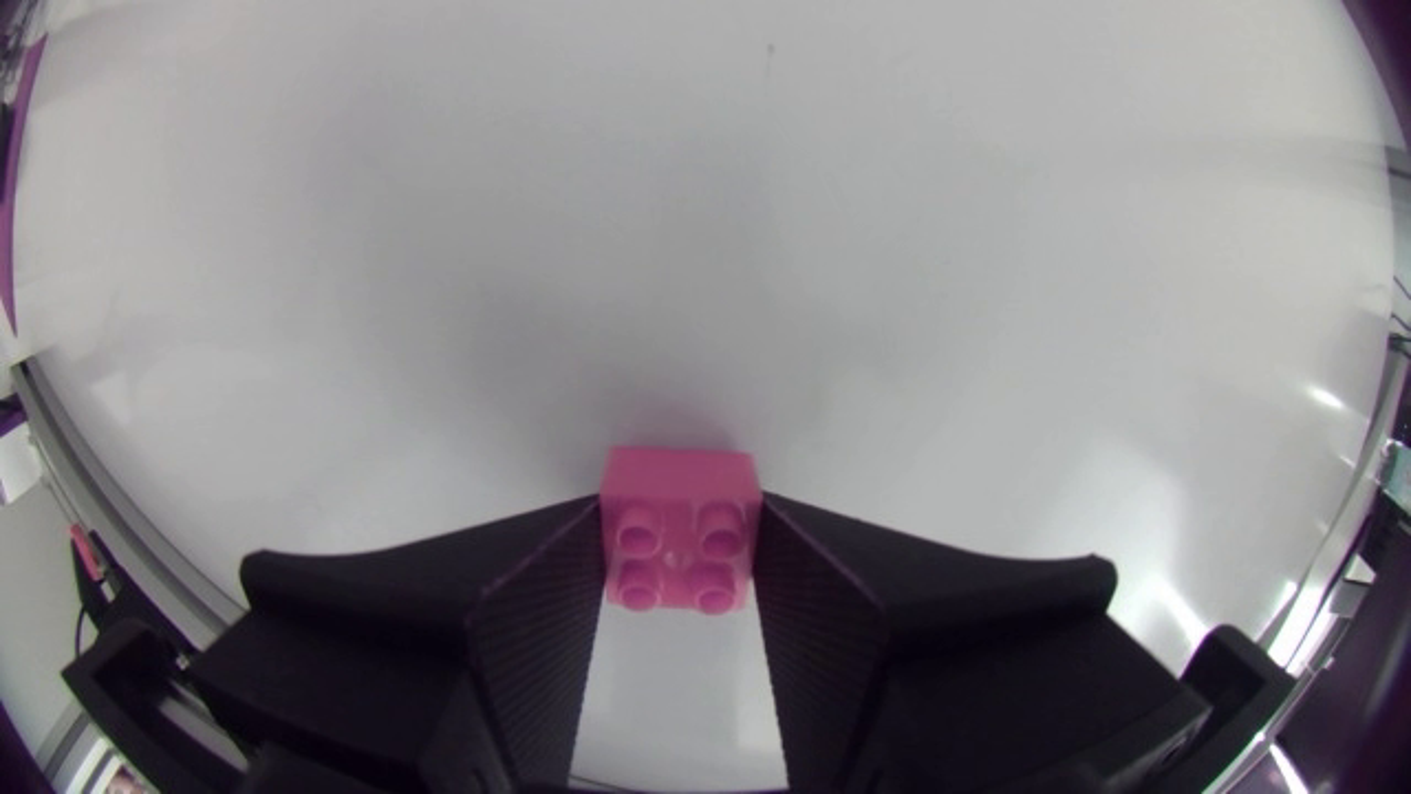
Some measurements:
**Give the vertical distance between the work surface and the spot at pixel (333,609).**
8 cm

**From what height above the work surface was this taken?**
10 cm

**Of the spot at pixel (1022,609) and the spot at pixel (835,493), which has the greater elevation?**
the spot at pixel (1022,609)

